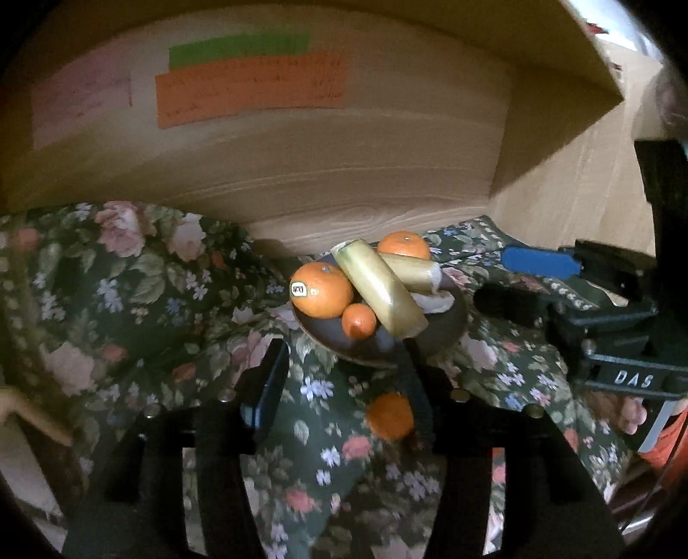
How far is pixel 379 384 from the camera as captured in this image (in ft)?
0.723

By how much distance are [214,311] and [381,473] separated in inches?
8.39

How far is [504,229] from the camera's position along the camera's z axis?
0.431 m

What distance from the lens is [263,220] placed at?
12.16 inches

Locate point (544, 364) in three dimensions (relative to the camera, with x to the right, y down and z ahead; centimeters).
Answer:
(22.4, 9.8, 22.0)

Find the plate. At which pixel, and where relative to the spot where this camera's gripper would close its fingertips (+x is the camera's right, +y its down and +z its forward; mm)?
[451, 320], offset (116, 12, 134)

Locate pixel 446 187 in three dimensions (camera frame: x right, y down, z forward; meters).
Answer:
(0.169, -0.148, 0.396)

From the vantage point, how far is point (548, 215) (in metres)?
0.334

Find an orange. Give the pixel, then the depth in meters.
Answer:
[391, 416], 0.170 meters

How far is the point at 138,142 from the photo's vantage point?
18.4 centimetres

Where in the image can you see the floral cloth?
[142, 301]

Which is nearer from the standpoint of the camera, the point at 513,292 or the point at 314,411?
the point at 513,292

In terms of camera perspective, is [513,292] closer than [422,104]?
Yes

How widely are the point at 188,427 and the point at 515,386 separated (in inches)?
10.65

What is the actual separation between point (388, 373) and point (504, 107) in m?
0.464

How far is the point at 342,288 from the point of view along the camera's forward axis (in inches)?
9.78

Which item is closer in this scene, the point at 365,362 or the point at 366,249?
the point at 365,362

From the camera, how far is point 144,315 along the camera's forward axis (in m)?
0.174

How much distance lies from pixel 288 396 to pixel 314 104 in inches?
11.55

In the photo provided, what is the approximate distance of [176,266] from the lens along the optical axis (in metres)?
0.194
